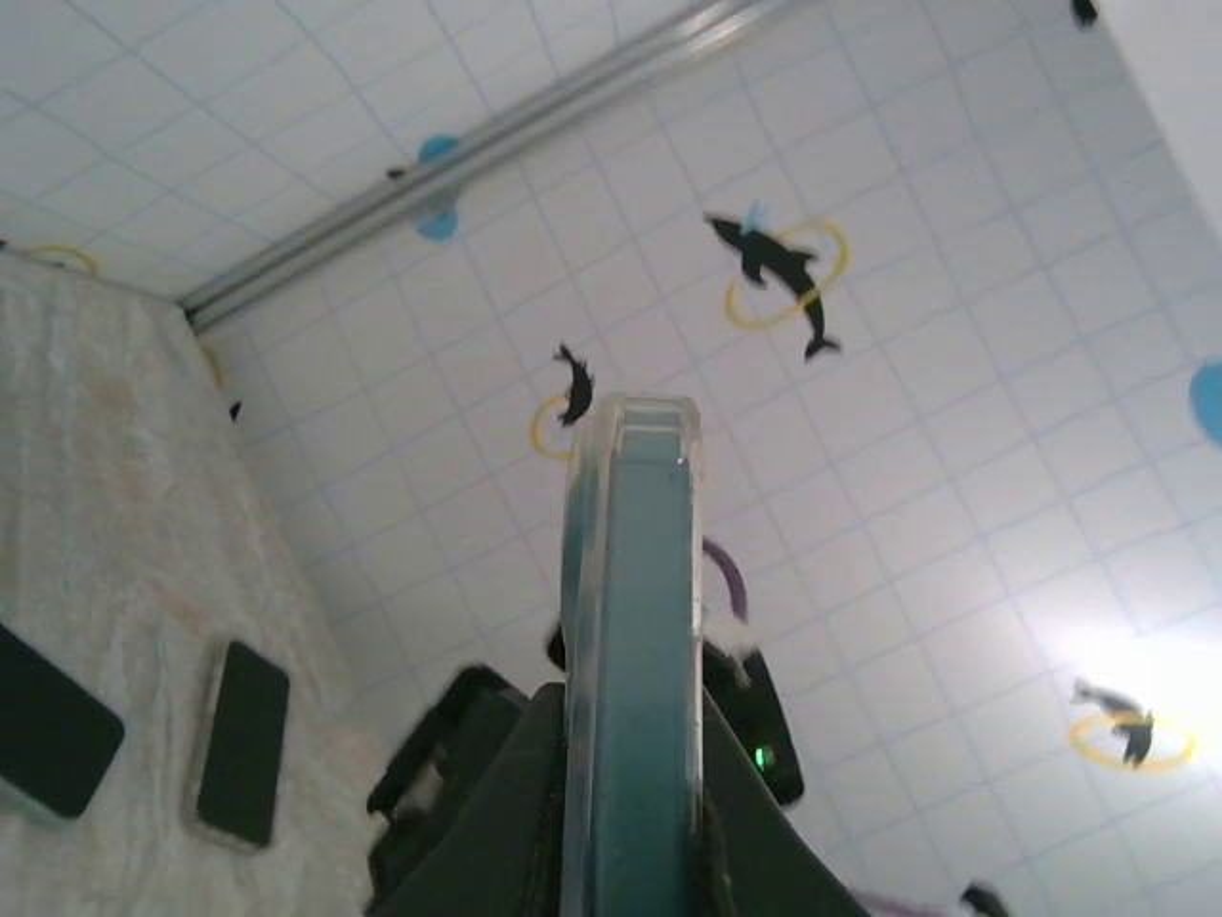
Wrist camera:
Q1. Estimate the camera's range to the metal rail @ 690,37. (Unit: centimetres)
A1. Roughly 73.2 centimetres.

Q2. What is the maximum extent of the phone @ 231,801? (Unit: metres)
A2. About 0.147 metres.

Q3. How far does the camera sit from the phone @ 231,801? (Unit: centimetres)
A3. About 50.4 centimetres from the camera.

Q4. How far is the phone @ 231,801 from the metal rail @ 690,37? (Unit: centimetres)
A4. Straight line: 76.6 centimetres.

